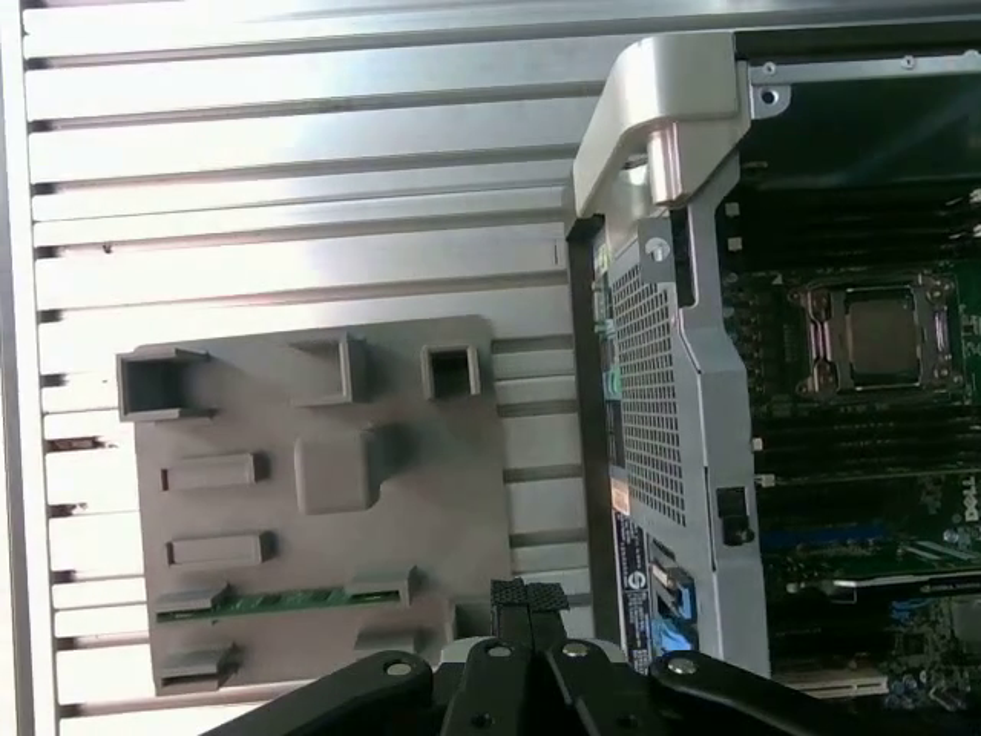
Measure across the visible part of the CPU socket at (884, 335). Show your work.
Physical span ≈ 8.5 cm
Edge pixels: (809, 342), (948, 330)
Span in the image = √((948 − 809)² + (342 − 330)²) = 140 px
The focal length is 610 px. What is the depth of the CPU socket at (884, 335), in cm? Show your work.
Distance from the camera = focal length × physical span ÷ span in the image = 610 × 8.5 ÷ 140 = 37.0 cm
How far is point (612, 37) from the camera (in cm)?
38.2
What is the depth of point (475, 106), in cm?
37.9
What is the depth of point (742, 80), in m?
0.211
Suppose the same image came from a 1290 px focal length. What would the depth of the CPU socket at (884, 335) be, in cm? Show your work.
Distance from the camera = focal length × physical span ÷ span in the image = 1290 × 8.5 ÷ 140 = 78.3 cm
